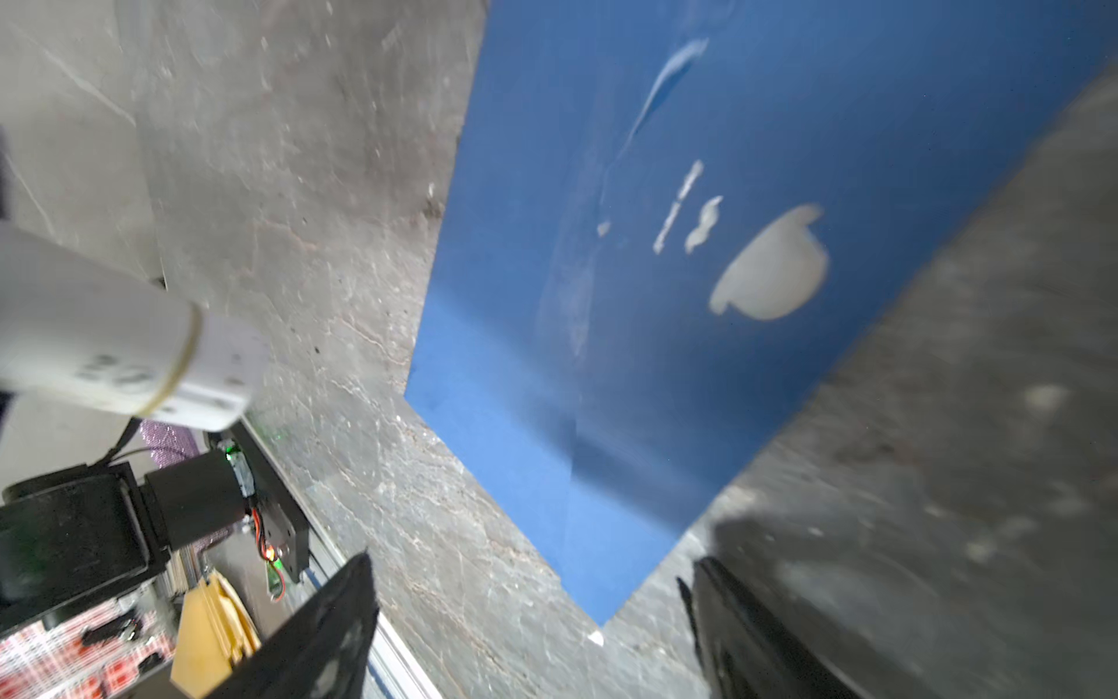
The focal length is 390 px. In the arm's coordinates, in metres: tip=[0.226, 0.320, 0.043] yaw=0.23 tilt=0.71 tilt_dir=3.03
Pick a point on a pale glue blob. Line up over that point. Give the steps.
Pale glue blob: at (770, 266)
Where the gripper would land: (591, 512)
Offset right in the image ≈ 0.039 m
Offset up in the image ≈ 0.068 m
Image right, in the arm's axes = (cos(yaw), sin(yaw)) = (cos(0.23), sin(0.23)) = (0.974, 0.228)
Image up, in the arm's axes = (-sin(yaw), cos(yaw)) = (-0.228, 0.974)
Move = offset right · image right + offset up · image up = 0.039 · (0.974, 0.228) + 0.068 · (-0.228, 0.974) = (0.022, 0.075) m
New position = tip + move = (0.226, 0.320) + (0.022, 0.075) = (0.248, 0.395) m
Length of the move = √(0.022² + 0.075²) = 0.078 m
Lined up already (within 0.02 m)? 0.078 ≥ 0.02, so no
